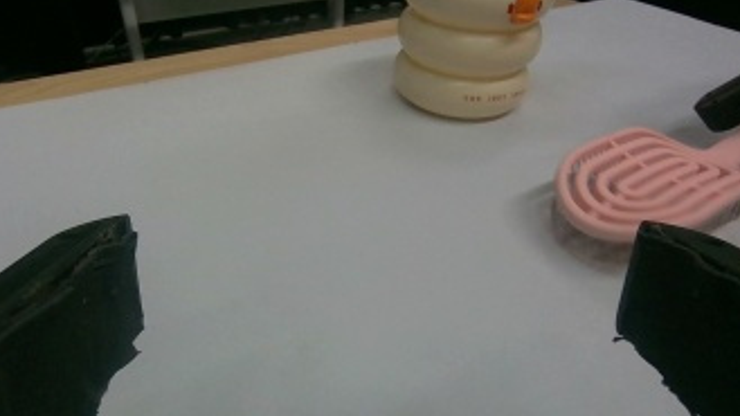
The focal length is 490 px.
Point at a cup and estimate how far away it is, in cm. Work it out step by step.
Position in the image: (468, 32)
Edges: (398, 25), (541, 40)
Apparent span = sqrt((541 - 398)^2 + (40 - 25)^2) = 144 px
Actual span ≈ 9.9 cm
Distance = focal length * actual span / apparent span = 490 * 9.9 / 144 = 33.7 cm
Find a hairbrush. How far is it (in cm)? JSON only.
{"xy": [651, 174], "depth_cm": 25.4}
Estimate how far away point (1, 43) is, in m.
1.589
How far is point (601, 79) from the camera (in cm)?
42.4
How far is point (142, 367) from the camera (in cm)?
19.5
